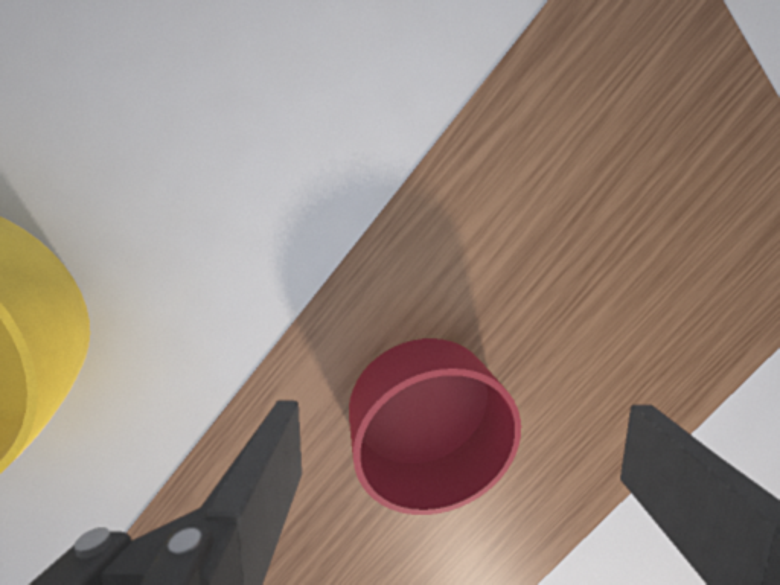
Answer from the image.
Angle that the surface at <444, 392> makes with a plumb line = 90°
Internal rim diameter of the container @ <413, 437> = 0.086 meters
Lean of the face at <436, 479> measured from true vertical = 1°
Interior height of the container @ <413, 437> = 0.036 meters
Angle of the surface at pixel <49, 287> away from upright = 9°
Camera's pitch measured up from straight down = 21°
